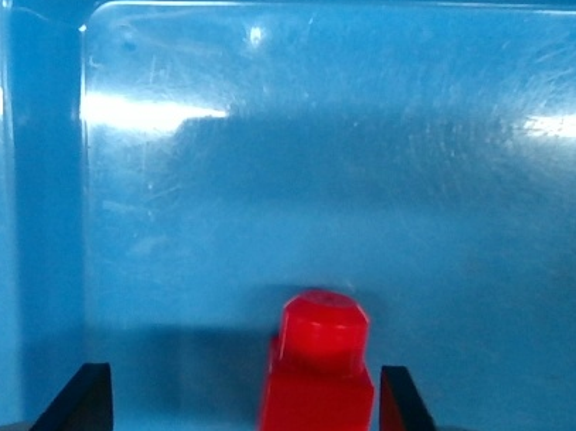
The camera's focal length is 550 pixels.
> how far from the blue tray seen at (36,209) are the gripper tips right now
3 inches
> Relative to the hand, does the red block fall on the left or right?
right
